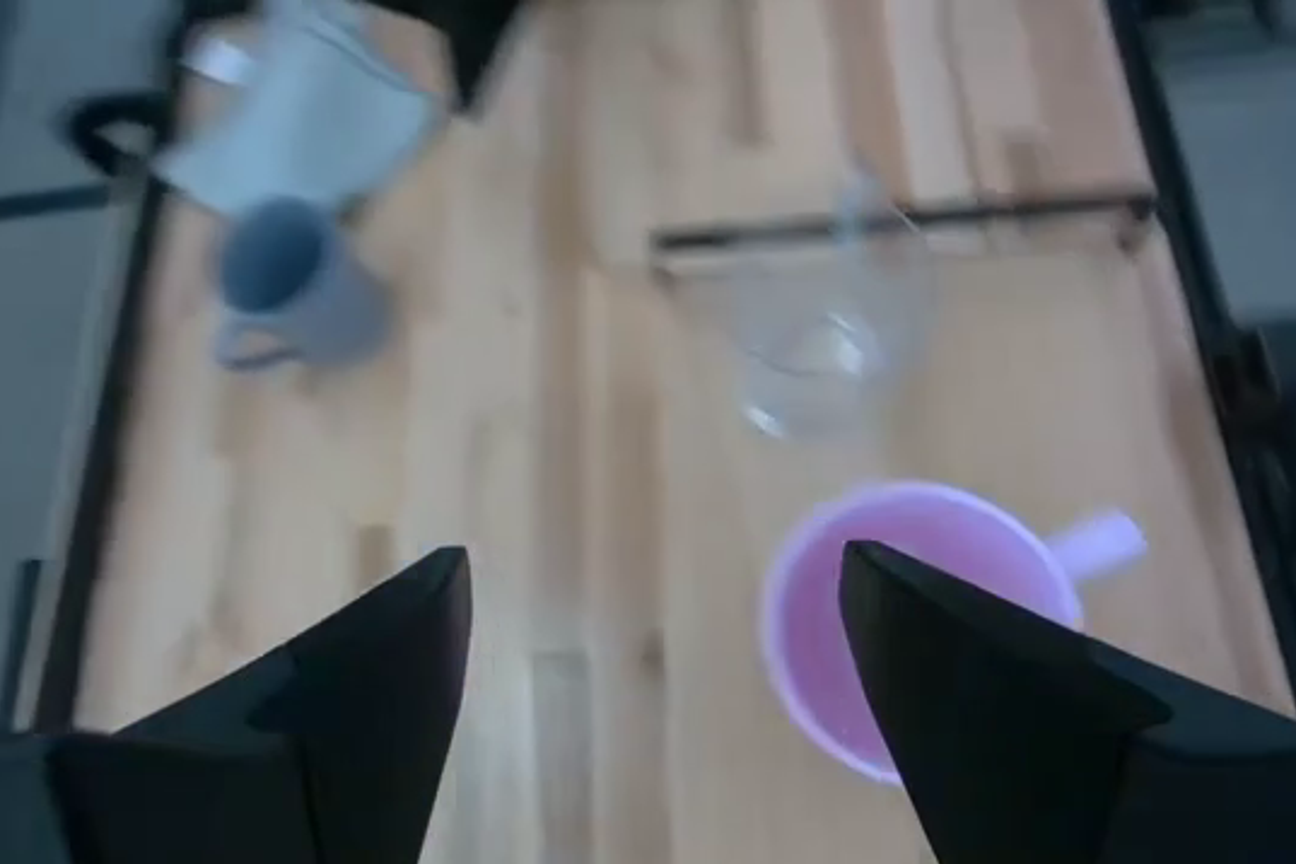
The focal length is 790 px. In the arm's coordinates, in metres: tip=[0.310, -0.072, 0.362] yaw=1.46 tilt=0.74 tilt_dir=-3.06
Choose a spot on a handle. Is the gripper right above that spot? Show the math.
Handle: at (1099, 544)
Where the gripper would land: (713, 705)
Gap right in the image: about 0.219 m
Gap up in the image: about 0.082 m
Image right, in the arm's axes = (cos(yaw), sin(yaw)) = (cos(1.46), sin(1.46)) = (0.111, 0.994)
Image up, in the arm's axes = (-sin(yaw), cos(yaw)) = (-0.994, 0.111)
Move = gap right * image right + gap up * image up = 0.219 * (0.111, 0.994) + 0.082 * (-0.994, 0.111) = (-0.057, 0.227) m
Target = tip + move = (0.310, -0.072) + (-0.057, 0.227) = (0.253, 0.155) m
Distance to move = sqrt((-0.057)^2 + 0.227^2) = 0.234 m
Lined up (within 0.02 m)? 0.234 >= 0.02, so no
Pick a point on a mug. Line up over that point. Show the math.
Mug: at (327, 288)
Where the gripper would land: (713, 705)
Gap right in the image: about -0.215 m
Gap up in the image: about 0.242 m
Image right, in the arm's axes = (cos(yaw), sin(yaw)) = (cos(1.46), sin(1.46)) = (0.111, 0.994)
Image up, in the arm's axes = (-sin(yaw), cos(yaw)) = (-0.994, 0.111)
Move = gap right * image right + gap up * image up = -0.215 * (0.111, 0.994) + 0.242 * (-0.994, 0.111) = (-0.264, -0.187) m
Target = tip + move = (0.310, -0.072) + (-0.264, -0.187) = (0.046, -0.259) m
Distance to move = sqrt((-0.264)^2 + (-0.187)^2) = 0.324 m
Lined up before moving (within 0.02 m)? 0.324 >= 0.02, so no
